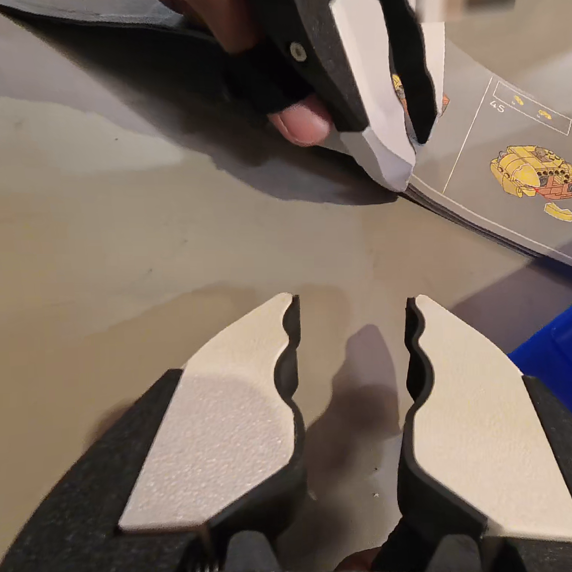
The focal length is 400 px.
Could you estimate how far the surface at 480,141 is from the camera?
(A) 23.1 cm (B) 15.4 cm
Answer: A
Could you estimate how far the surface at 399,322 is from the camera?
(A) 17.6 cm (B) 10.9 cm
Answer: A
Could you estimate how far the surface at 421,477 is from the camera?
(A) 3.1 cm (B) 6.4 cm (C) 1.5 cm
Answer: B
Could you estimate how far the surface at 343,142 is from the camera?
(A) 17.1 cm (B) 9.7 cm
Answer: A
